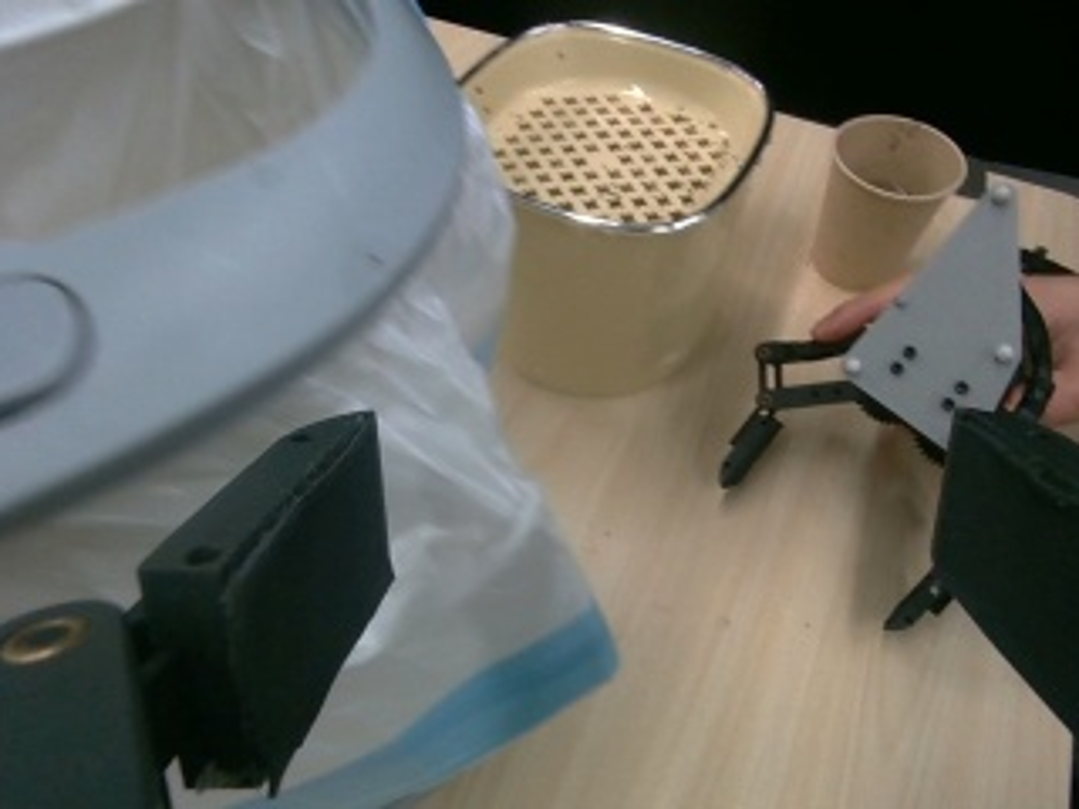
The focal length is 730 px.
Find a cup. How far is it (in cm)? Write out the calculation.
Pixel: (901, 163)
Endpoints: (823, 192), (932, 215)
Apparent span = √((932 − 823)² + (215 − 192)²) = 111 px
Real span ≈ 6.1 cm
Distance from the camera = focal length × real span ÷ apparent span = 730 × 6.1 ÷ 111 = 40.1 cm
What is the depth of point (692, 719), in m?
0.304
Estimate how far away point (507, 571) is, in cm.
11.4
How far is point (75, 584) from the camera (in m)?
0.099
